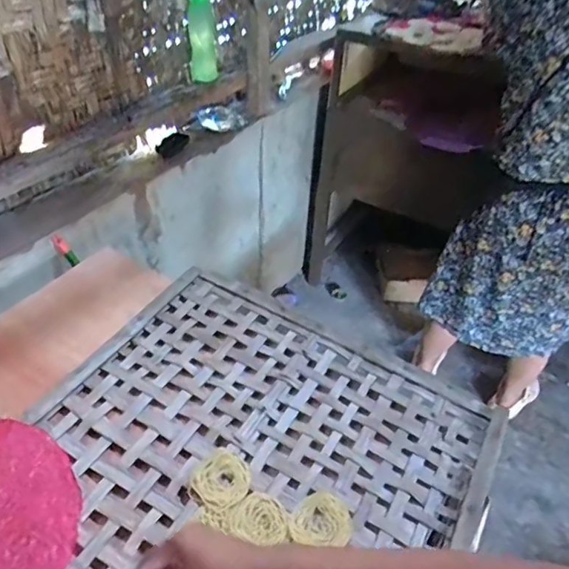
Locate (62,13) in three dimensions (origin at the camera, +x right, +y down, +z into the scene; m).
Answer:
(-0.454, -0.552, 1.114)

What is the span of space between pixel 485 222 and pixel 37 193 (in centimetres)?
108.7

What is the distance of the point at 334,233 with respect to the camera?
2.295 meters

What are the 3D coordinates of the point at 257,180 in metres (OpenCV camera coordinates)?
(-0.087, -0.335, 1.749)

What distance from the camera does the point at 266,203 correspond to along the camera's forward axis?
6.076 ft

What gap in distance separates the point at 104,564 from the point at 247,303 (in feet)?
1.601

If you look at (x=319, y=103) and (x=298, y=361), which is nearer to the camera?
(x=298, y=361)

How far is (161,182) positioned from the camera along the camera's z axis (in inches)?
52.76

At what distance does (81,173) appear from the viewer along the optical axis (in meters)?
1.313

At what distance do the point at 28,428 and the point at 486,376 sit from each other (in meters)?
1.728

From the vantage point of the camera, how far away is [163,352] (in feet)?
2.852

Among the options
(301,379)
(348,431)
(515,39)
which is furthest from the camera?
(515,39)

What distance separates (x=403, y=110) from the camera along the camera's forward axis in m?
1.823

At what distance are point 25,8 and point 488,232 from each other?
1147mm

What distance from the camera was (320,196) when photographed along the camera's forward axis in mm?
2173

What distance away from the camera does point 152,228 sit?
53.58 inches

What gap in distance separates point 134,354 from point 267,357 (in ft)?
0.710

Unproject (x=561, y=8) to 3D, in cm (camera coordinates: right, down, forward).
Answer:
(57.0, -56.8, 114.4)

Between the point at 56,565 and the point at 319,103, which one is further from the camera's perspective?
the point at 319,103

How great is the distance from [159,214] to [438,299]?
0.837 meters

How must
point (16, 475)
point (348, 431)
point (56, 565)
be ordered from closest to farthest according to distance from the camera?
point (56, 565), point (16, 475), point (348, 431)

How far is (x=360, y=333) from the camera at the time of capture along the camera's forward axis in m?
2.122

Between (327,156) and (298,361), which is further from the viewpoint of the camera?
(327,156)
